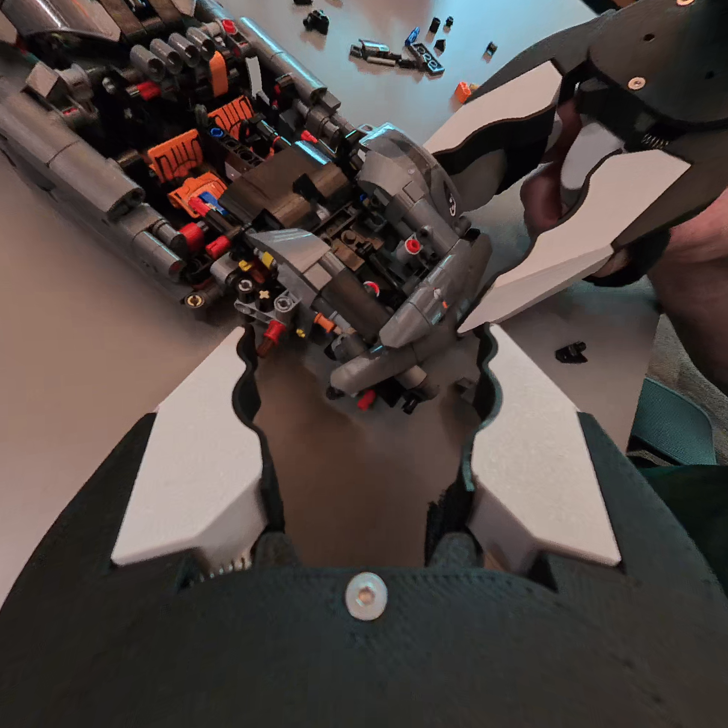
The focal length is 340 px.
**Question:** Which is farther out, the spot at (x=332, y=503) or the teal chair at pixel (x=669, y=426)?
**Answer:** the teal chair at pixel (x=669, y=426)

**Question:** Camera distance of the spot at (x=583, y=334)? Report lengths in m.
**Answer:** about 0.241m

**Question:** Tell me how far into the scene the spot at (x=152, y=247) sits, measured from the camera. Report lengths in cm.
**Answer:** about 12.3cm

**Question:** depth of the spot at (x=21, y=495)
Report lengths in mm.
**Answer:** about 124mm

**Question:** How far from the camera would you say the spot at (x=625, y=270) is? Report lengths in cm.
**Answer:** about 16.5cm

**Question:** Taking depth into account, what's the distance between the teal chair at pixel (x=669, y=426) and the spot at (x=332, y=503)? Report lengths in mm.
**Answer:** about 488mm

